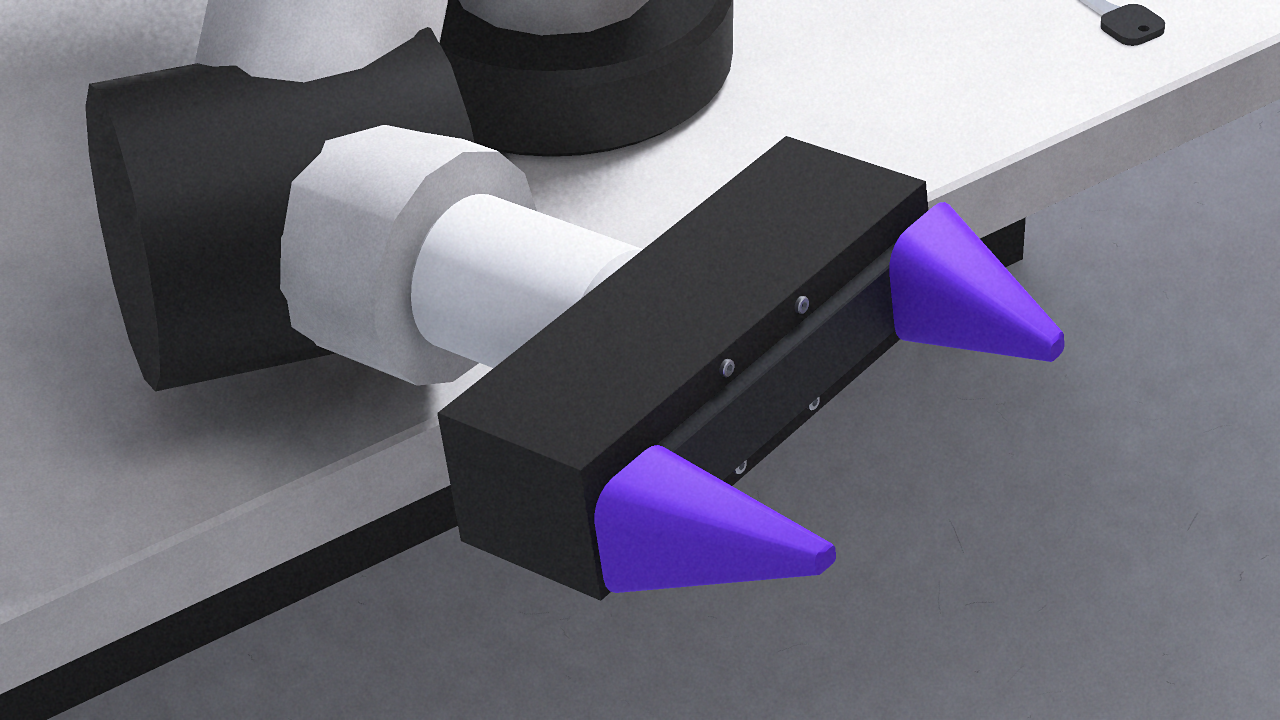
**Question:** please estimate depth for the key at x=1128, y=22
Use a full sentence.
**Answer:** In camera coordinates, the key at x=1128, y=22 has a depth of 133.9 centimeters.

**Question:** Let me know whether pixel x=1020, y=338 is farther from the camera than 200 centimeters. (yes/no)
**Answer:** No

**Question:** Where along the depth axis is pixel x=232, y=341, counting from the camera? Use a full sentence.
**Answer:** Seen from the camera, pixel x=232, y=341 lies at a depth of 111.6 centimeters.

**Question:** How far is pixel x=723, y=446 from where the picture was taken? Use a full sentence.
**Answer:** Pixel x=723, y=446 has a depth from the camera of 102.4 centimeters.

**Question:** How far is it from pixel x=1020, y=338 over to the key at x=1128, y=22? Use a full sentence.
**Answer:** The Euclidean distance from pixel x=1020, y=338 to the key at x=1128, y=22 measures 32.4 centimeters.

